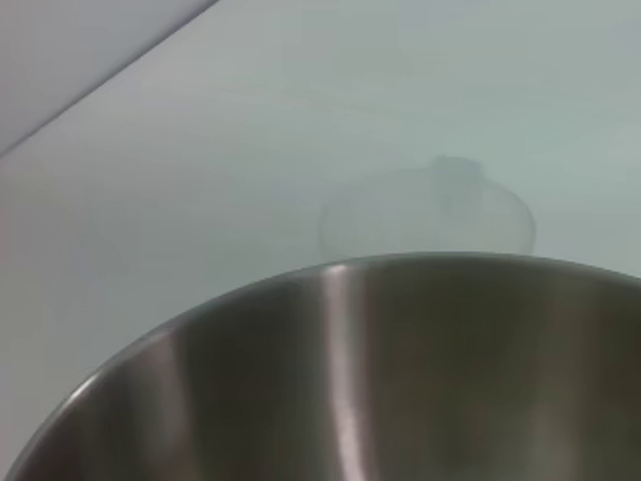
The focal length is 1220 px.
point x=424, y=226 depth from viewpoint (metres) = 0.53
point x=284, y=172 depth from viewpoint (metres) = 0.57
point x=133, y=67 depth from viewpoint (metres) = 0.66
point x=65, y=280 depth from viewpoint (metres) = 0.50
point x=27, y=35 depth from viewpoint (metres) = 0.58
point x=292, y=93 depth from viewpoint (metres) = 0.63
